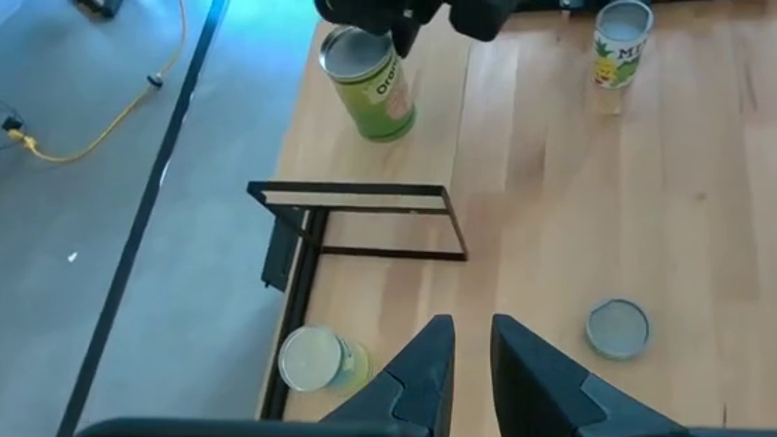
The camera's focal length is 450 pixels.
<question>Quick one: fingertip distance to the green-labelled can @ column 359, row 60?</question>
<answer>0.351 m</answer>
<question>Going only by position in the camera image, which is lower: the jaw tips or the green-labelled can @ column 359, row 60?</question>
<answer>the jaw tips</answer>
